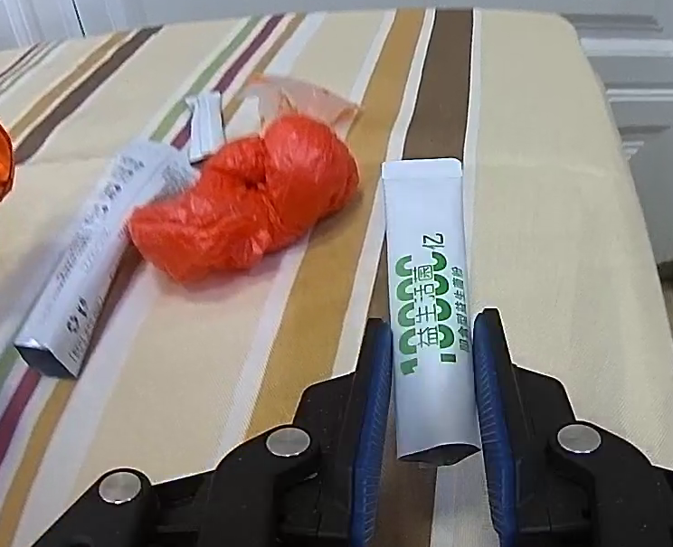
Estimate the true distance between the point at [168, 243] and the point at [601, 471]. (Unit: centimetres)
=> 17.2 cm
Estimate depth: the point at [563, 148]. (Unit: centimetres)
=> 25.0 cm
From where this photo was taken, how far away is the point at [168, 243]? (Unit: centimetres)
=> 20.3 cm
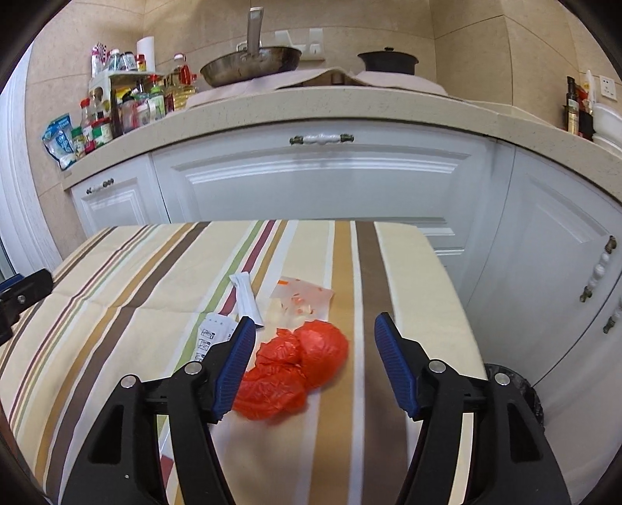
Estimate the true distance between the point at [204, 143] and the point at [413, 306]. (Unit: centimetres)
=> 47.4 cm
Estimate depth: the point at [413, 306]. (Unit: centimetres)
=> 21.8 cm
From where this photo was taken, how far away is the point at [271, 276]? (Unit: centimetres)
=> 27.2 cm
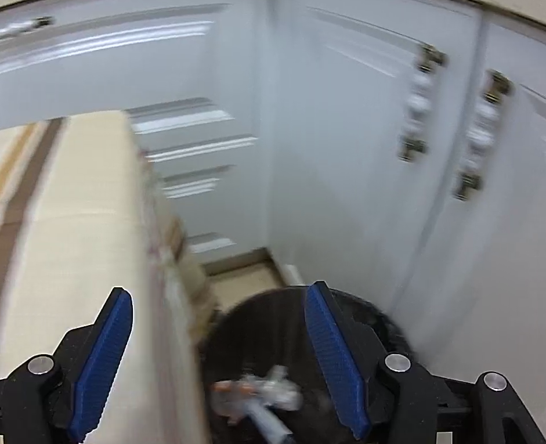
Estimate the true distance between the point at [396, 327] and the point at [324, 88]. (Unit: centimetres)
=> 34.5 cm
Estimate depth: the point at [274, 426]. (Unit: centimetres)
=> 39.9 cm
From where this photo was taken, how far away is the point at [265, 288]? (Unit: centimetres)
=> 91.3 cm
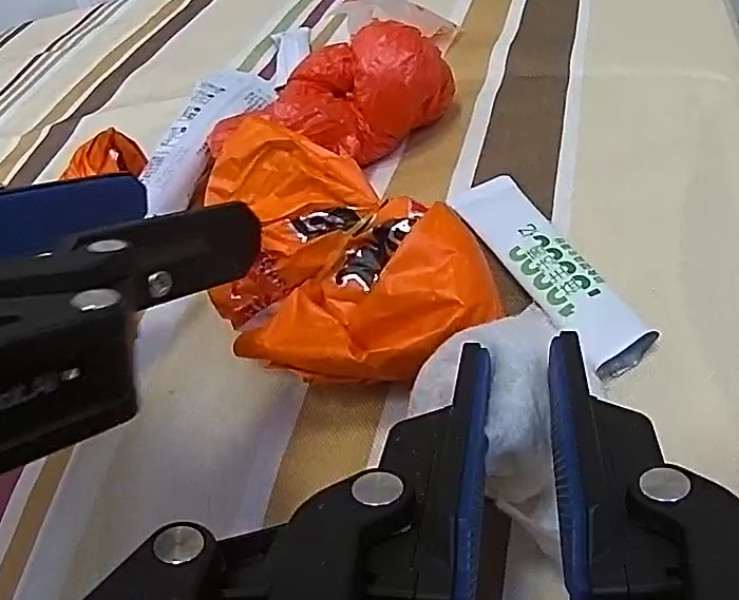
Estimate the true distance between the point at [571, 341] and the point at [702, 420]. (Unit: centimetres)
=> 5.7 cm
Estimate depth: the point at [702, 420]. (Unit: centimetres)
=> 14.1 cm
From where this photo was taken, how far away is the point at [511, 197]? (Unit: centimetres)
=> 20.6 cm
